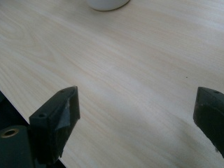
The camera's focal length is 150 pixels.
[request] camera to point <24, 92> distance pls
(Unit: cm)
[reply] 16.7
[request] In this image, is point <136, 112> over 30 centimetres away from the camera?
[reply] no
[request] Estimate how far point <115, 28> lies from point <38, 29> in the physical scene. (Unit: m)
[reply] 0.112
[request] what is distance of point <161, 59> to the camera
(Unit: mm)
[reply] 151
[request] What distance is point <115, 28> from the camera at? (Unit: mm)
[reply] 188
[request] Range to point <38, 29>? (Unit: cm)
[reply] 22.0
